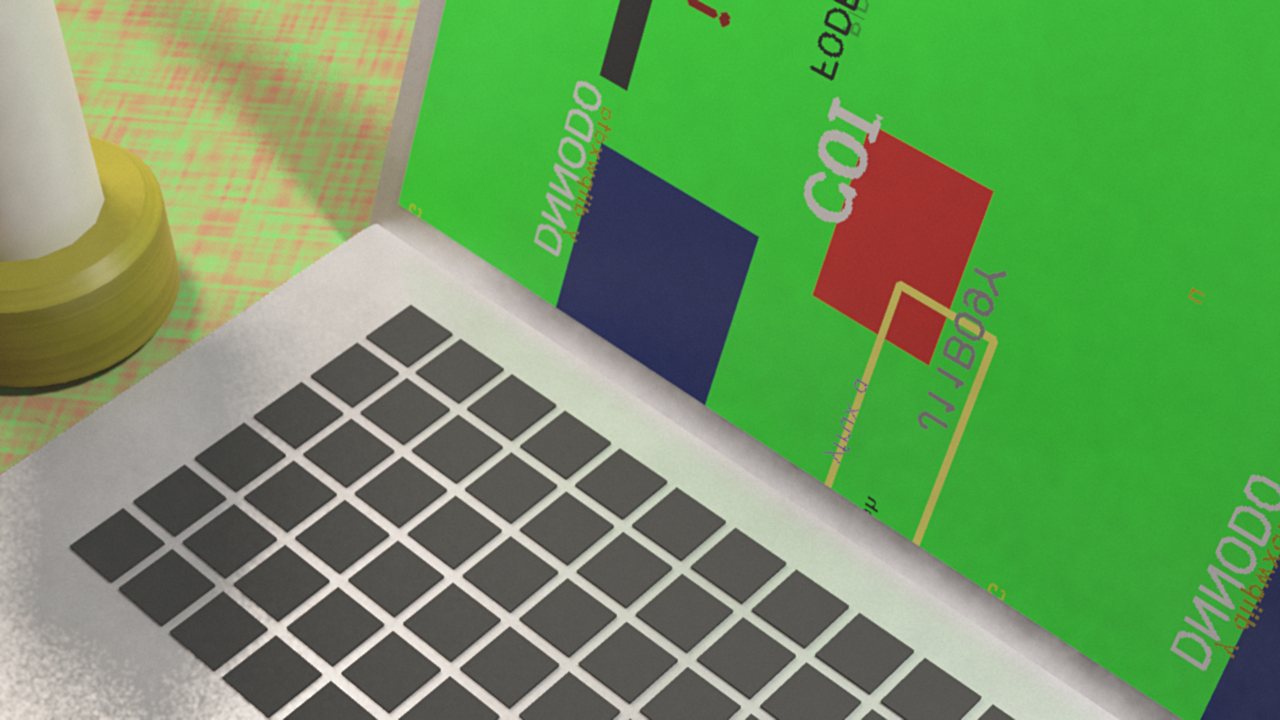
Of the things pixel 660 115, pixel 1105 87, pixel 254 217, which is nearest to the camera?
pixel 1105 87

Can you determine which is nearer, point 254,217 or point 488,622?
point 488,622

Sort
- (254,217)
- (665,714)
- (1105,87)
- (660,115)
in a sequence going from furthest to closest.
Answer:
(254,217), (660,115), (665,714), (1105,87)

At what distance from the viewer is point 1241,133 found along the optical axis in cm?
43.9

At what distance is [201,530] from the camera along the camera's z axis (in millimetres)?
528

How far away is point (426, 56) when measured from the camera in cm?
57.9

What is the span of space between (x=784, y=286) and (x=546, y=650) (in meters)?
0.102

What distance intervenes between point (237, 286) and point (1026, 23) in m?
0.244

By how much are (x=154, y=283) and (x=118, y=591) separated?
3.87 inches

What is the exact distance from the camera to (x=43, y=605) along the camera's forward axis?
514mm

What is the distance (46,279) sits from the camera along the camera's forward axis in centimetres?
55.8

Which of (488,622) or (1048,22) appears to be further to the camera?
(488,622)

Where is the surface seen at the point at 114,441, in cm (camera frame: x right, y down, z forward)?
(-13.1, 2.0, 55.0)

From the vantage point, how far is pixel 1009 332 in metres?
0.483

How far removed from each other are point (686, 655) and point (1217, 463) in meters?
0.126

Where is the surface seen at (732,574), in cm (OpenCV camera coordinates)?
(2.2, 5.0, 51.6)

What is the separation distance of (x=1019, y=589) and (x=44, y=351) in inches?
10.04

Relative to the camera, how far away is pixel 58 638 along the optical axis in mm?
507

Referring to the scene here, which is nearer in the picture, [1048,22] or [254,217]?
[1048,22]

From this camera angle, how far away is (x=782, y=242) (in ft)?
1.697

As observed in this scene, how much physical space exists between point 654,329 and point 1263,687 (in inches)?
6.76

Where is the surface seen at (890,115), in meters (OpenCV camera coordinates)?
(0.056, -0.055, 0.491)

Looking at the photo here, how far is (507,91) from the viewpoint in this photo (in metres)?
0.563
